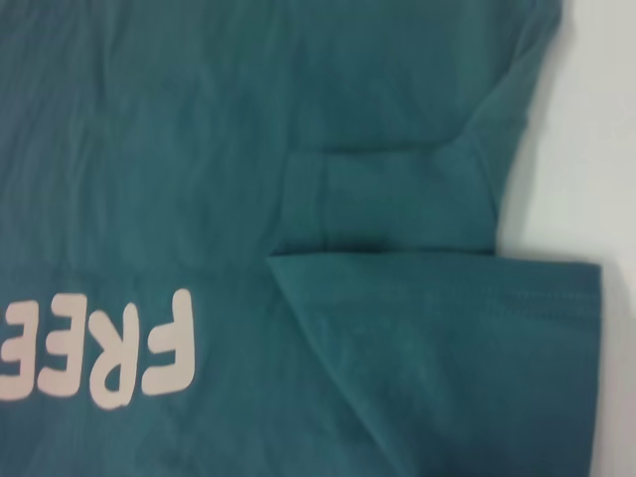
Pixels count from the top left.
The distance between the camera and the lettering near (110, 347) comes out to 0.312m.
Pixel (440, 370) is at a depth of 0.219m.
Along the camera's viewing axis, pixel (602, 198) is 0.212m out.
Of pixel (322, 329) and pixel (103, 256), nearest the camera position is pixel (322, 329).
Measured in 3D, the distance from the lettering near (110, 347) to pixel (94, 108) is 0.147m.
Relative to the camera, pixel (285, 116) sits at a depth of 0.290m.
